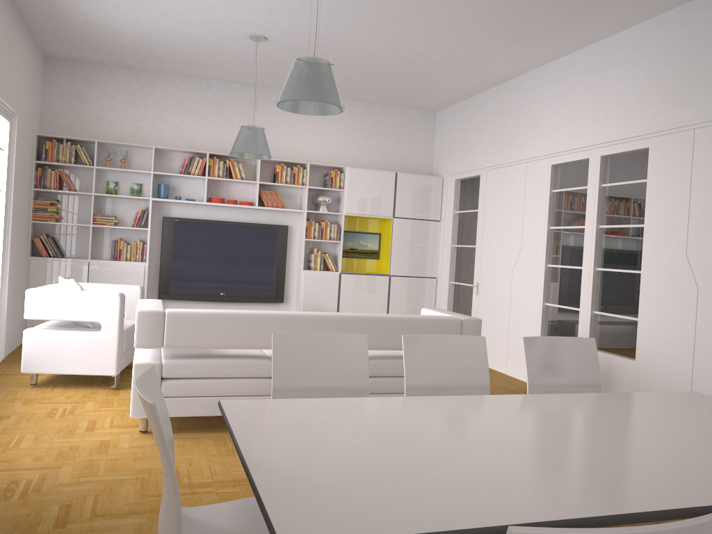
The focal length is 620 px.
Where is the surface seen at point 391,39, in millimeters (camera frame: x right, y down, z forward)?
(358, -2186, 6294)

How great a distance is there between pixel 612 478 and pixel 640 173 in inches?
168

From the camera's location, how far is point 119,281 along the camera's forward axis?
25.1ft

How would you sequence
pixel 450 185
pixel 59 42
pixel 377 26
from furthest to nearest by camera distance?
pixel 450 185
pixel 59 42
pixel 377 26

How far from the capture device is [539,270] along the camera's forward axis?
21.9 ft

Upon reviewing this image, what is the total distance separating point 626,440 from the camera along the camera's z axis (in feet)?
7.19

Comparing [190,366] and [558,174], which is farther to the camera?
[558,174]

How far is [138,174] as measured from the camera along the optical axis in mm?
7947

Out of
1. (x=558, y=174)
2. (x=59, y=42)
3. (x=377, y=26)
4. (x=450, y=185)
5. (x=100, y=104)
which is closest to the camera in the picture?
(x=377, y=26)

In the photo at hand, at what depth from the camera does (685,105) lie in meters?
4.94

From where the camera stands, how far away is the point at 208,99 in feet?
27.2

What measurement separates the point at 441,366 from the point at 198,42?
510 cm

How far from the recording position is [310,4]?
5505 mm

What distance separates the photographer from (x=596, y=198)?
5883mm

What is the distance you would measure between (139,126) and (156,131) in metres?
0.22

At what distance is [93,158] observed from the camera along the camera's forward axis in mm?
7777

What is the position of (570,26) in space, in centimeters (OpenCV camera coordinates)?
(197, -208, 565)

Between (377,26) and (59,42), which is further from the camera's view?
(59,42)

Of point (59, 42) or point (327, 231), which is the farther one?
point (327, 231)

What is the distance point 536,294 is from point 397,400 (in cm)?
450

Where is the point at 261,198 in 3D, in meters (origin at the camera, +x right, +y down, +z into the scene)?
(-1.26, -0.74, 8.26)

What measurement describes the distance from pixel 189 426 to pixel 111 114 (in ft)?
16.4

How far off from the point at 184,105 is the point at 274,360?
6188mm
